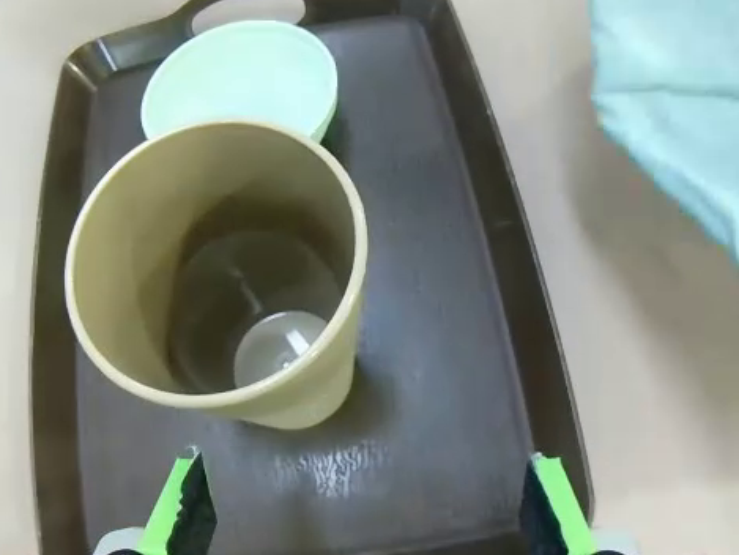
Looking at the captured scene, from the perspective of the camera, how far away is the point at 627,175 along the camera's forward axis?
1.112 feet

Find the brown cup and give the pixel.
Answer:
(222,286)

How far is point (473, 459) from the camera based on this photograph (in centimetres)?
27.8

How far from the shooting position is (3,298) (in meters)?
0.327

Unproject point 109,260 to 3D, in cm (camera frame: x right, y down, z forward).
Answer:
(-8.3, -0.6, 17.0)

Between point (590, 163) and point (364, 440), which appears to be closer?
point (364, 440)

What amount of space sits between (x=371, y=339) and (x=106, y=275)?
0.161m

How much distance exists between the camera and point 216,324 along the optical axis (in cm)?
26.5

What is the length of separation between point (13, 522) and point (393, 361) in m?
0.248

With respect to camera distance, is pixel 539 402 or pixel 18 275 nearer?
pixel 539 402

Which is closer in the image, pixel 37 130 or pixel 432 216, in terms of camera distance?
pixel 432 216

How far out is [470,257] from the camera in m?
0.317

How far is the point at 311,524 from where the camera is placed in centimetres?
26.9

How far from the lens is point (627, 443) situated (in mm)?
279

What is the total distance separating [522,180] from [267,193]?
0.631 feet

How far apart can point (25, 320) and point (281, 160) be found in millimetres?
249

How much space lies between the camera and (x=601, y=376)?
0.294 meters

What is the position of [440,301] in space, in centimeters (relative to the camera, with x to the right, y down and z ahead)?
(3.8, 1.3, 30.8)
